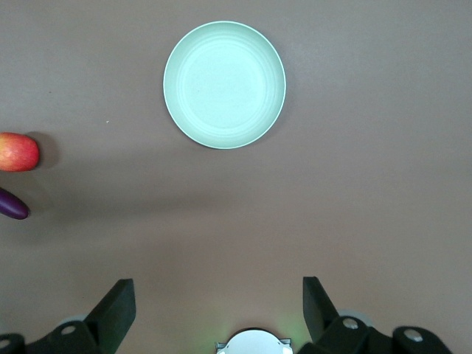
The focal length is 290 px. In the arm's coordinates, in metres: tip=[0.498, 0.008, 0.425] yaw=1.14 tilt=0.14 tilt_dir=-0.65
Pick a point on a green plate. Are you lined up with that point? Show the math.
Green plate: pixel (224, 85)
Where the gripper would land: (236, 154)
Gap right in the picture ≈ -0.020 m
Gap up in the picture ≈ 0.134 m
Picture right, in the arm's axes = (cos(yaw), sin(yaw)) = (cos(1.14), sin(1.14)) = (0.418, 0.909)
Picture up, in the arm's axes = (-sin(yaw), cos(yaw)) = (-0.909, 0.418)
Move = gap right * picture right + gap up * picture up = -0.020 * (0.418, 0.909) + 0.134 * (-0.909, 0.418) = (-0.130, 0.038) m
Goal = tip + move = (0.498, 0.008) + (-0.130, 0.038) = (0.368, 0.046) m
Distance to move = sqrt((-0.130)^2 + 0.038^2) = 0.135 m
Lined up (within 0.02 m)? 0.135 >= 0.02, so no
